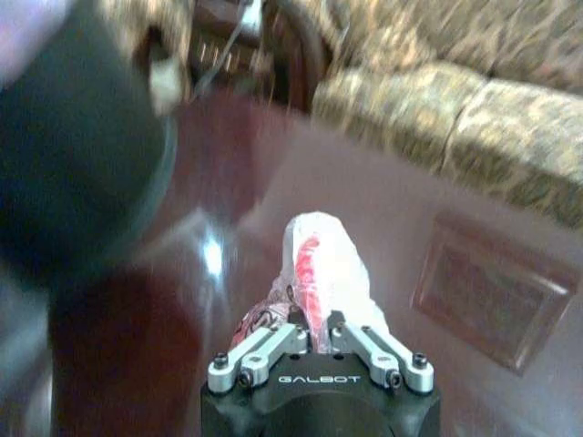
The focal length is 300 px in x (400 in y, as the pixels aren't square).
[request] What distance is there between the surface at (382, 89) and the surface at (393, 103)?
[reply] 77 mm
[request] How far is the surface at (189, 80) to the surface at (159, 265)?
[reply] 1186 mm
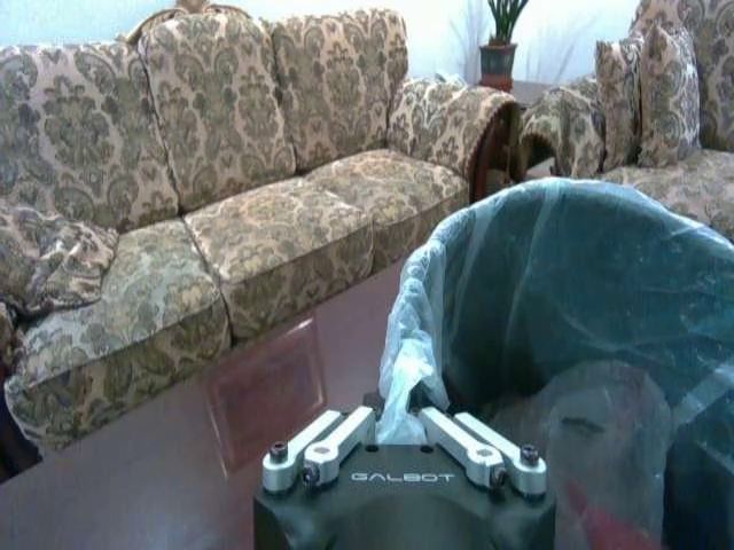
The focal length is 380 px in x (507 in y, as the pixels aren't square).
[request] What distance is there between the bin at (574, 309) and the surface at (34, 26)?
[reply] 1991 mm
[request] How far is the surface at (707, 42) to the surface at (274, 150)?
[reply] 1952 mm
